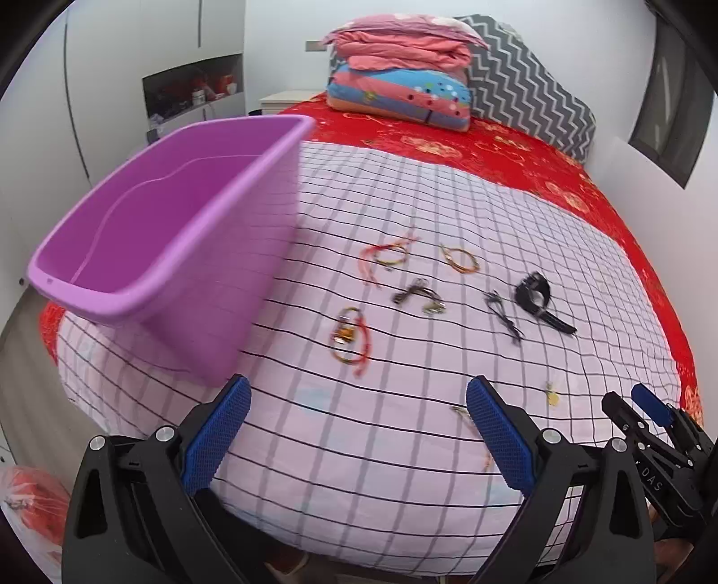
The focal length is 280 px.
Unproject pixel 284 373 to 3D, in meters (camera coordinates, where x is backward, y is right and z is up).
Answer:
(-0.287, -0.083, -0.081)

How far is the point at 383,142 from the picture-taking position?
0.794m

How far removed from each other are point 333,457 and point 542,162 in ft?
4.866

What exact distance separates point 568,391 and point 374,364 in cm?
29.6

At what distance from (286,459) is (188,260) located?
0.208 metres

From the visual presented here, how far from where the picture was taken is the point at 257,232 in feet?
0.854

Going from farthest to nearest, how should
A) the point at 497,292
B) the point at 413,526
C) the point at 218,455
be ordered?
the point at 497,292 > the point at 413,526 > the point at 218,455

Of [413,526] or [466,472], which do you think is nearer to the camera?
[413,526]

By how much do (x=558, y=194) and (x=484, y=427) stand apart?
107.9cm

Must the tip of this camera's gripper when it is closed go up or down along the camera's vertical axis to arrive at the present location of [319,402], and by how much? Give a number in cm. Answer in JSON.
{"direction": "down", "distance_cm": 7.3}

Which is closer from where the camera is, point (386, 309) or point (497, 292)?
point (386, 309)

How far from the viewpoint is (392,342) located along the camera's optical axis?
332 millimetres

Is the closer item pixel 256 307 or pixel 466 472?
pixel 466 472

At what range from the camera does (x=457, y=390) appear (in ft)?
0.965

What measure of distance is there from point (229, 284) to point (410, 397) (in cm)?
21.9

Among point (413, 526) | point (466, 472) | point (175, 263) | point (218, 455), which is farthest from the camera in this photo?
point (466, 472)

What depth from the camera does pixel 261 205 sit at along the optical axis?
0.248m

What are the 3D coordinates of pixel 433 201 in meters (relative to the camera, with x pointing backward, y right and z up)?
(-0.559, 0.161, 0.216)

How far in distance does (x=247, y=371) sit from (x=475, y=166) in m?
0.871

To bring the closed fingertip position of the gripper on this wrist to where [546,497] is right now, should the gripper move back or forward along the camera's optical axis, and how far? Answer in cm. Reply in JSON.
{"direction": "back", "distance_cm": 8.9}

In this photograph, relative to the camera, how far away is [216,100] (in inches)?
58.68

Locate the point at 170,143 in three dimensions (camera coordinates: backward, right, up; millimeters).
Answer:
(-304, -298, 246)

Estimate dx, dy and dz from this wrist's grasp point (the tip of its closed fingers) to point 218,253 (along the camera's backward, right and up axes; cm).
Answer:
(-6.0, -10.9, 7.1)

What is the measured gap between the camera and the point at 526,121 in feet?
4.051

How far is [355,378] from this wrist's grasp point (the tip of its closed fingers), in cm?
17.4

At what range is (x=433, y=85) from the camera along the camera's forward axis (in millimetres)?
833

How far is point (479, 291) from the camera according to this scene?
1.313 feet
